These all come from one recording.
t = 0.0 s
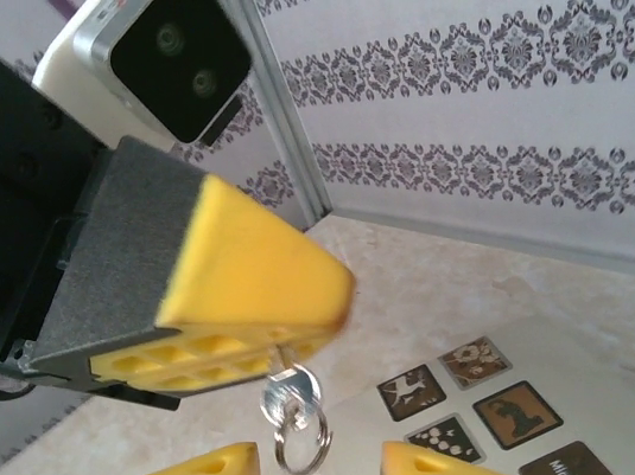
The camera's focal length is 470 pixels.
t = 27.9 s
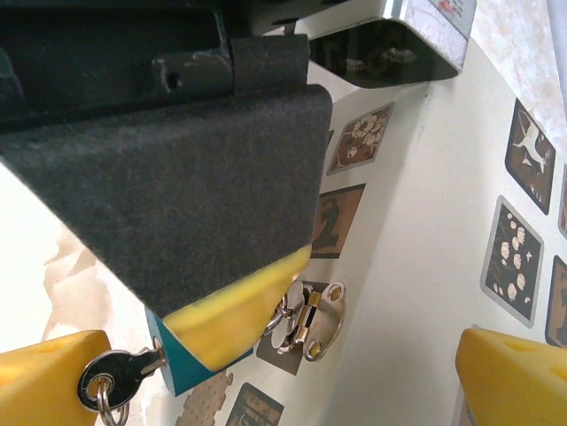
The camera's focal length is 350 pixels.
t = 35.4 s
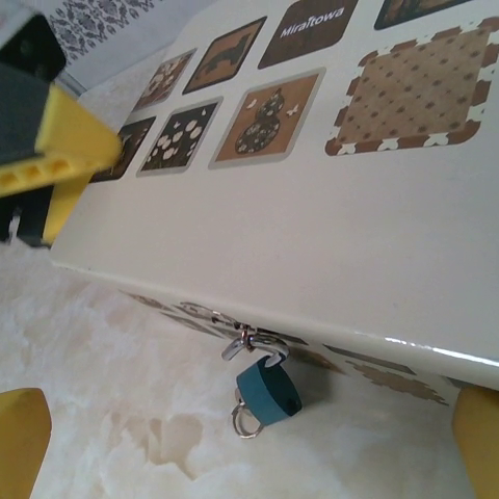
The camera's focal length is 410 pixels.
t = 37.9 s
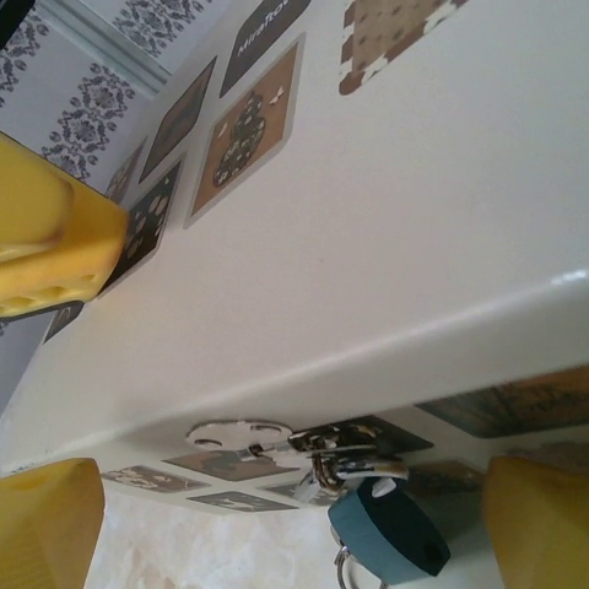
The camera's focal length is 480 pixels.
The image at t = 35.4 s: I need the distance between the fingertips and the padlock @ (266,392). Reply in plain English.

Looks like 7.1 centimeters.

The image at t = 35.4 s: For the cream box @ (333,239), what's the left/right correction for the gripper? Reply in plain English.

My estimate is 1.9 centimeters right.

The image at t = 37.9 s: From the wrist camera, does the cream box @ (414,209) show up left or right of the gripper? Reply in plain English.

Should be right.

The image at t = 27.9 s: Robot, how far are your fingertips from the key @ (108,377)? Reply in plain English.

Around 4.4 centimeters to the key @ (108,377).

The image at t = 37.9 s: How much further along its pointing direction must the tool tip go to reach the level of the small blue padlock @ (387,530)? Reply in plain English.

Approx. 0.6 centimeters.

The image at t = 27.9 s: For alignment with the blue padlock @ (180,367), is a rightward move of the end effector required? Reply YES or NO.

NO

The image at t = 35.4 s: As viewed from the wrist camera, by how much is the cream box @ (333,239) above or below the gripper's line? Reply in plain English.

A correction of 3.3 centimeters up.

